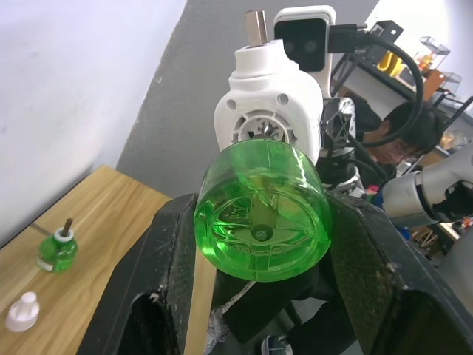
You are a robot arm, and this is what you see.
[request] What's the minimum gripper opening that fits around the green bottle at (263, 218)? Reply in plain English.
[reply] Just about 0.041 metres.
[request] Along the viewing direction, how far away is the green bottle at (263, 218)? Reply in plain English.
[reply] I'd say 0.091 metres.
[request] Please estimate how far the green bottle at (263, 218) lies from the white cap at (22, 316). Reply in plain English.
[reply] Roughly 0.329 metres in a straight line.
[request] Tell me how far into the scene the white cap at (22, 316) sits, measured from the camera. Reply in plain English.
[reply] Somewhere near 0.295 metres.
